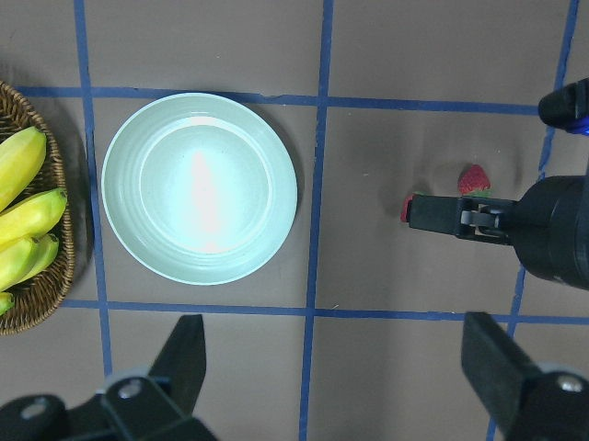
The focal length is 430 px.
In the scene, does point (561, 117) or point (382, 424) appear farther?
point (382, 424)

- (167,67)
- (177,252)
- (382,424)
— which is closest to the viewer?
(167,67)

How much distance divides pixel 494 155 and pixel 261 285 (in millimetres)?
288

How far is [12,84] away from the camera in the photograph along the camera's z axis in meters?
0.428

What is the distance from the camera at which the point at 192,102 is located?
416mm

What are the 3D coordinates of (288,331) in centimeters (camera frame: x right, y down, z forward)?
(-1.6, 13.2, 50.4)

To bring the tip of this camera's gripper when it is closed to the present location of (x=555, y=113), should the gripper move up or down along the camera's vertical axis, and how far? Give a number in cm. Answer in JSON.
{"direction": "up", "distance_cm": 10.5}

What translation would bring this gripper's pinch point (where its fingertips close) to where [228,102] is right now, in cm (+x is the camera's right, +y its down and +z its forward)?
(-8.2, -15.1, 25.3)

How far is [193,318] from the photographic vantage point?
138 mm

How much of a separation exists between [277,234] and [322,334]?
0.141m

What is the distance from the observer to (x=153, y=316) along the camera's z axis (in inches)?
19.58

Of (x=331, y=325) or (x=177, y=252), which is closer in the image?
(x=177, y=252)

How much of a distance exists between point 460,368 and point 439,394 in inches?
1.69

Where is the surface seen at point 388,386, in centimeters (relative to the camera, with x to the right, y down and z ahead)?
(10.6, 20.5, 52.6)

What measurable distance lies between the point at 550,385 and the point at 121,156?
16.45 inches

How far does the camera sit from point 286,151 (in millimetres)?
425

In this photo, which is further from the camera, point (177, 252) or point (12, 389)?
point (12, 389)

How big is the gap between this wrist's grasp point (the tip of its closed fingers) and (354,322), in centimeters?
35.6

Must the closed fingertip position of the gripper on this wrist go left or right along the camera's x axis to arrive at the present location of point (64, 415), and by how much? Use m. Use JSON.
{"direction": "left", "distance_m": 0.064}

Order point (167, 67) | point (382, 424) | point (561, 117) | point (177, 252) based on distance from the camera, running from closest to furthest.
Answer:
point (561, 117), point (167, 67), point (177, 252), point (382, 424)

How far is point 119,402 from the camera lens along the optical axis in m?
0.094

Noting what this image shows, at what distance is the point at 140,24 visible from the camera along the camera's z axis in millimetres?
415

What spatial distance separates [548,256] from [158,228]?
1.184 ft

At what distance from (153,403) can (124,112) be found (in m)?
0.402

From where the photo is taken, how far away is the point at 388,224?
1.545ft

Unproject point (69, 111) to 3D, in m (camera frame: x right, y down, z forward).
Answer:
(-0.236, -0.109, 0.436)

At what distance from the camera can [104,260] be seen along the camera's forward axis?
478 mm
